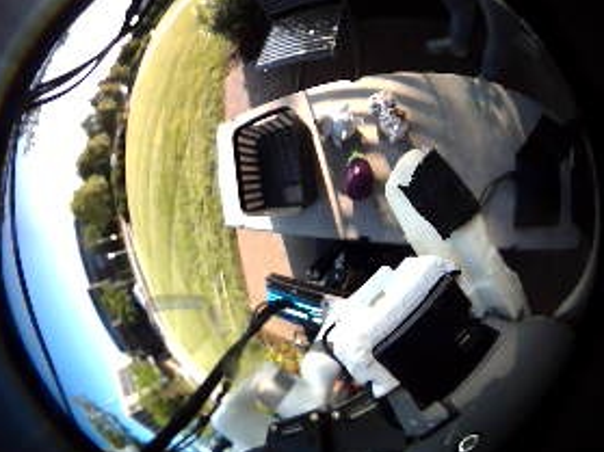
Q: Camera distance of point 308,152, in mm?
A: About 531 millimetres
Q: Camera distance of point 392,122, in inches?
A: About 14.6 inches
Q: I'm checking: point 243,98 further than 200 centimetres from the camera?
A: Nope
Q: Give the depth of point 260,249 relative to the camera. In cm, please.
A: About 160.2 centimetres
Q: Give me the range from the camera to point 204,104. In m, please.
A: About 1.526 metres
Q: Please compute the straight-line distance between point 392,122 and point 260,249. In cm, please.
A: About 149.7 centimetres
